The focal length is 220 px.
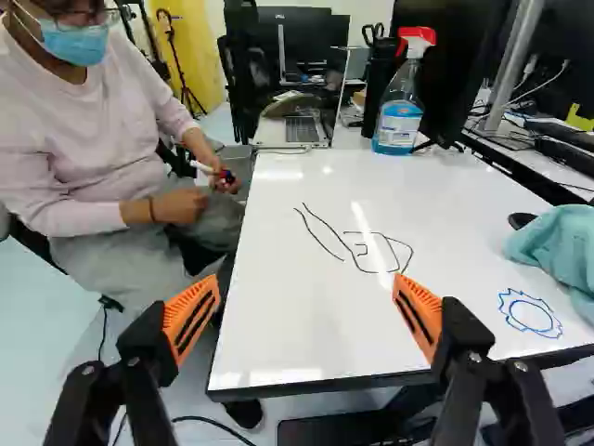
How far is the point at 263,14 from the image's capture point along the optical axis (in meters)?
1.368

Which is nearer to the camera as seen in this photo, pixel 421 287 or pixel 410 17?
pixel 421 287

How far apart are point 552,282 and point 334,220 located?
1.003 feet

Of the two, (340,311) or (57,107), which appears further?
(57,107)

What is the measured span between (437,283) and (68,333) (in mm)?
1477

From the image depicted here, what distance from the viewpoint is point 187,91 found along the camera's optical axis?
10.578 feet

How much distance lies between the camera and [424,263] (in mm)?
308

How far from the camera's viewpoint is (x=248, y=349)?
214 millimetres

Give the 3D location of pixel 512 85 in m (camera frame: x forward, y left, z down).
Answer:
(0.639, -0.620, -0.437)

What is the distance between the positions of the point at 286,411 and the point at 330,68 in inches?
43.79

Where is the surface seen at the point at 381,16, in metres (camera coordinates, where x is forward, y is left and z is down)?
(3.369, -1.191, -3.361)

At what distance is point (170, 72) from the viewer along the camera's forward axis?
3112 mm

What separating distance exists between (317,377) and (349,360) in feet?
0.111

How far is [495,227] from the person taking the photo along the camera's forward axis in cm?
37.2

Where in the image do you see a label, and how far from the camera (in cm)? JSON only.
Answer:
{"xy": [396, 125], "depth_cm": 55.9}

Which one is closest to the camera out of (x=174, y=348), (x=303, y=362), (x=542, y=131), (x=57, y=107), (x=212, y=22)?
(x=174, y=348)

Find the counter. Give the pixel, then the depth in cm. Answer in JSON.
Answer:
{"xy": [287, 345], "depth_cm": 21.9}

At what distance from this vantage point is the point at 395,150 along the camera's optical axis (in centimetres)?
59.4

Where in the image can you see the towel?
(561, 246)

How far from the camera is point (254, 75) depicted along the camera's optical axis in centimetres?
121.9
